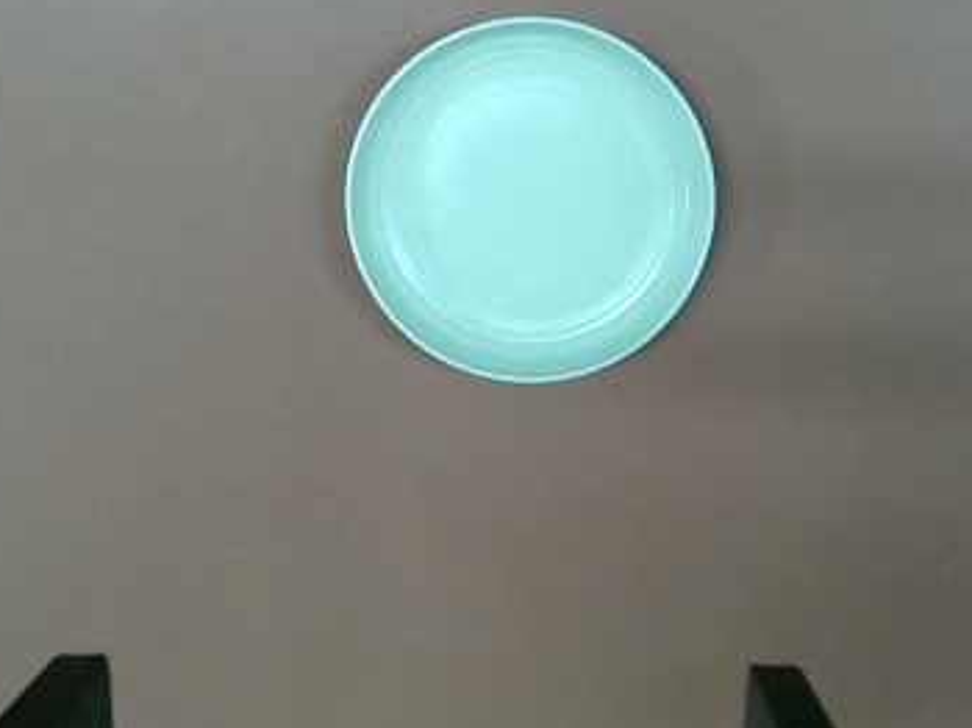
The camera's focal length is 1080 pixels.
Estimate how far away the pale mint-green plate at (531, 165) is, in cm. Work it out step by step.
Real span: about 20.0 cm
Edges: (401, 329), (660, 69)
Apparent span = sqrt((660 - 401)^2 + (329 - 69)^2) = 367 px
Depth = focal length * real span / apparent span = 1080 * 20.0 / 367 = 58.9 cm
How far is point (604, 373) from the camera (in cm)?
63.0
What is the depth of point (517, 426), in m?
0.641
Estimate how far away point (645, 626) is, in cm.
67.2
